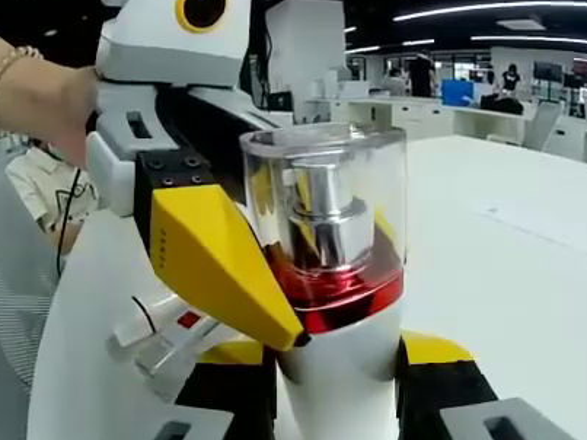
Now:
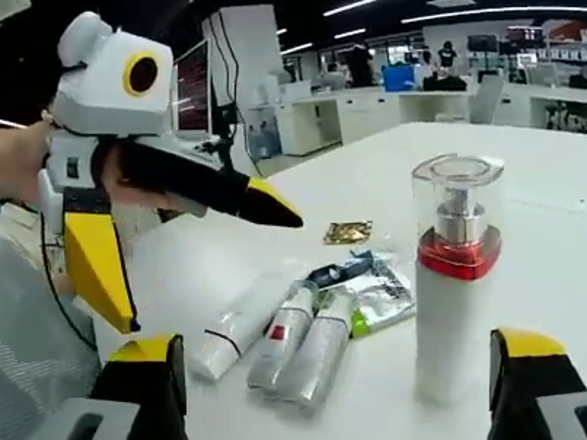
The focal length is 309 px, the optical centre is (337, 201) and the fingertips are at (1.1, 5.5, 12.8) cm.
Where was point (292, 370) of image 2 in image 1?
[179, 363]
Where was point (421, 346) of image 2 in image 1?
[296, 393]
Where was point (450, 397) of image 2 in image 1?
out of view
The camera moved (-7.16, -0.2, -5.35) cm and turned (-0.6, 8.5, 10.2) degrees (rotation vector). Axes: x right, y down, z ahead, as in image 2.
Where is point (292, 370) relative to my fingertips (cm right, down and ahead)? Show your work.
In image 1: (179, 363)
Lens distortion: too large to triangulate
Estimated depth ≈ 19.9 cm
Right of the camera ≈ -3.3 cm
Down from the camera ≈ 12.4 cm
Offset = (right, down, depth) − fingertips = (-3.3, 12.4, 19.9) − (1.1, 5.5, 12.8) = (-4.4, 6.9, 7.1) cm
Between the fingers? no
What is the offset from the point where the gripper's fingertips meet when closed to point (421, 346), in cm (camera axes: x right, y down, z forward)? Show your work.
In image 1: (296, 393)
Lens distortion: too large to triangulate
Estimated depth ≈ 17.1 cm
Right of the camera ≈ 5.2 cm
Down from the camera ≈ 9.0 cm
Offset = (right, down, depth) − fingertips = (5.2, 9.0, 17.1) − (1.1, 5.5, 12.8) = (4.1, 3.5, 4.3) cm
Between the fingers? no
